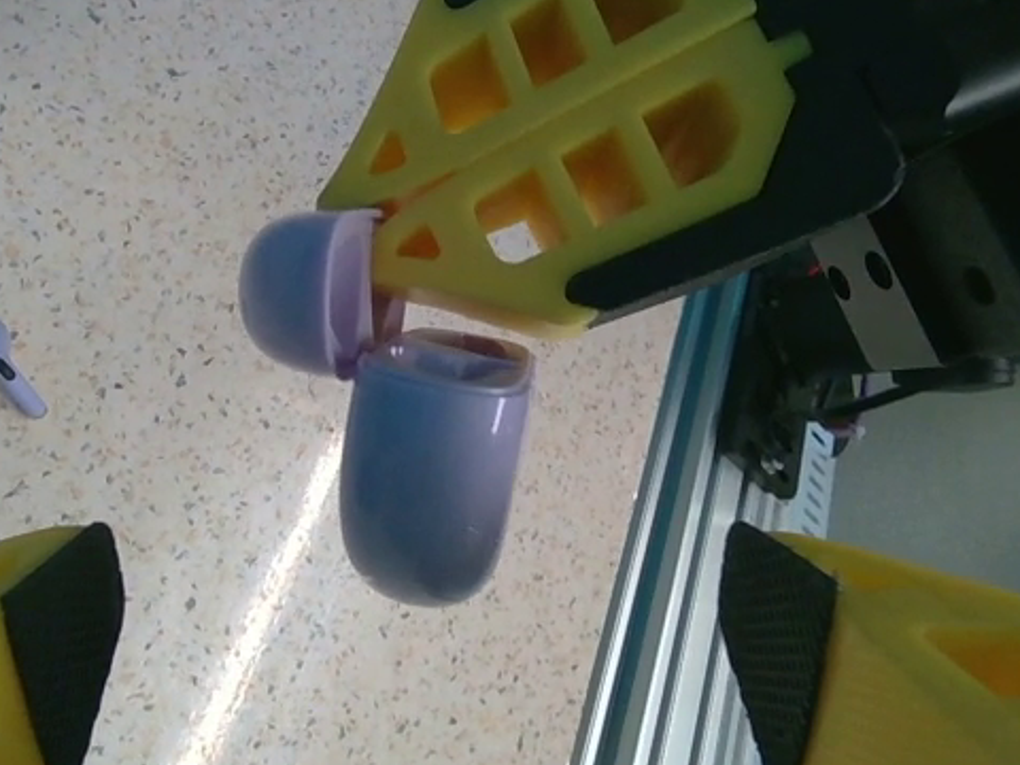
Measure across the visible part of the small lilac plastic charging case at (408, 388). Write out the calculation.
True span ≈ 4.6 cm
Endpoints: (330, 214), (491, 570)
Span in pixels = √((491 - 330)² + (570 - 214)²) = 391 px
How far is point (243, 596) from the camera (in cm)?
27.4
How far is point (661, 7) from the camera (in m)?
0.103
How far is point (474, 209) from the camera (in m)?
0.109
